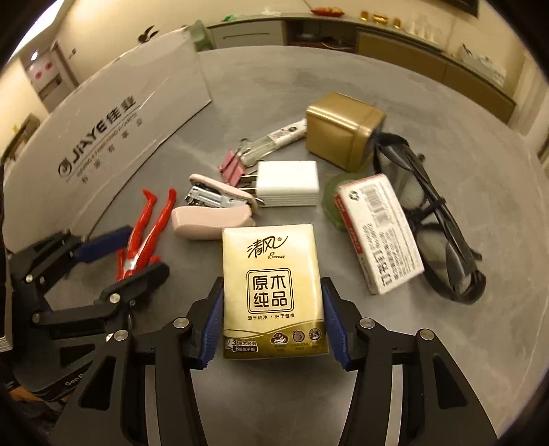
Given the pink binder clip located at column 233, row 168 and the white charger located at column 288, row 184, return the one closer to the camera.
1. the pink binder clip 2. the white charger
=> 2. the white charger
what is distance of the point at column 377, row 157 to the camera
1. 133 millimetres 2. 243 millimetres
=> 1. 133 millimetres
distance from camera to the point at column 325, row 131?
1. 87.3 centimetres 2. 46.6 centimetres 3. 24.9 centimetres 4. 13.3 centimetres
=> 4. 13.3 centimetres
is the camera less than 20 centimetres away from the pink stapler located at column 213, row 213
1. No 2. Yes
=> 2. Yes
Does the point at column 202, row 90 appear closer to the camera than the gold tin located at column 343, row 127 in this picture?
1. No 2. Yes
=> 1. No
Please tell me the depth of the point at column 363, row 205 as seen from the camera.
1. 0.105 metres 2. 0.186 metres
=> 1. 0.105 metres
